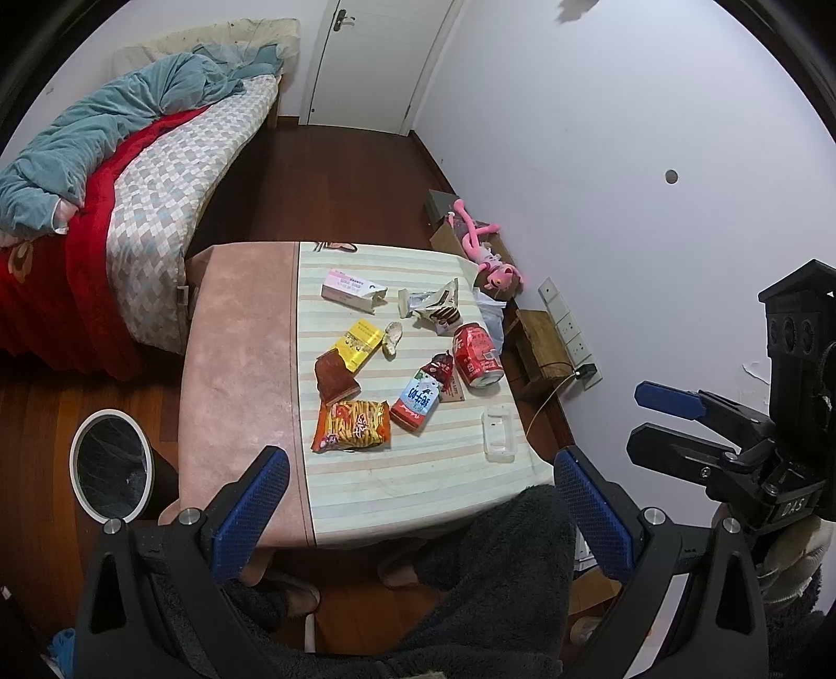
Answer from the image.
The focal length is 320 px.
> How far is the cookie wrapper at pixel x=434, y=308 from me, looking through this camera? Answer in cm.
About 58.1 cm
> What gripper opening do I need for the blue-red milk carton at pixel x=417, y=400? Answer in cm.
About 5.3 cm
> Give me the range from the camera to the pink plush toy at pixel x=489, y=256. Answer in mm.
About 1214 mm
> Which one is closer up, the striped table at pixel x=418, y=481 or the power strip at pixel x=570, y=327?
The striped table
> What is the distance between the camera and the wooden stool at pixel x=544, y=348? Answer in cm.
About 104.2 cm
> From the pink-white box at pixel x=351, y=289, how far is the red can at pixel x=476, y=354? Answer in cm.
About 24.9 cm
